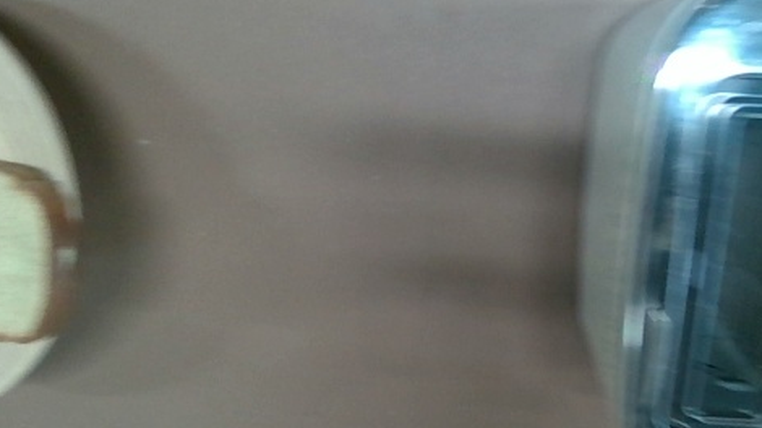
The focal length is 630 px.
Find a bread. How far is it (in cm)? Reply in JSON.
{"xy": [7, 229], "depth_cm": 46.4}
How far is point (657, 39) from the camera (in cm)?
26.2
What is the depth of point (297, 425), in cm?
50.6
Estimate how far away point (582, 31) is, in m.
0.42
